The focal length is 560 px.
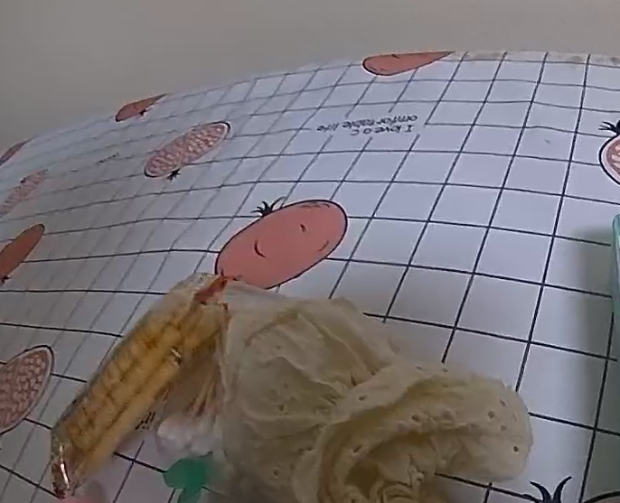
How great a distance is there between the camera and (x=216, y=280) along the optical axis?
201mm

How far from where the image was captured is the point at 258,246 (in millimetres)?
289

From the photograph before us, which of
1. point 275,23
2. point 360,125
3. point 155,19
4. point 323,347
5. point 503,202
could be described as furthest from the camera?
point 155,19

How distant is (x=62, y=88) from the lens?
0.693 meters

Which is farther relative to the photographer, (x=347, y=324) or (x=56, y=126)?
(x=56, y=126)

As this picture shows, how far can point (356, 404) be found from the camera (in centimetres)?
12.0

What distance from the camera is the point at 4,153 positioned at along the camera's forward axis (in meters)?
0.753

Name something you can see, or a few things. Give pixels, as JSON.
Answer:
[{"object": "cream lace scrunchie", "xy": [354, 428]}]

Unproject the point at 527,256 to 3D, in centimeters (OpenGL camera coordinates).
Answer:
(8.8, 0.1, -21.9)

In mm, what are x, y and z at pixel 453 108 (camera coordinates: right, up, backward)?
(82, 91, -329)

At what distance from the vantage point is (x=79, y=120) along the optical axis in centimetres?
65.1

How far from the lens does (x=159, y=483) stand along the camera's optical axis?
0.667 ft

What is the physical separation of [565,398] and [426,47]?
1.215 ft

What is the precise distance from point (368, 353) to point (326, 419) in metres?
0.028

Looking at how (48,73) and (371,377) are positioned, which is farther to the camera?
(48,73)

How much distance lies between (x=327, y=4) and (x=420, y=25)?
8.7cm

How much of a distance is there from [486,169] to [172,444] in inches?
7.70

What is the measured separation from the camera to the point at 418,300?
0.222 m
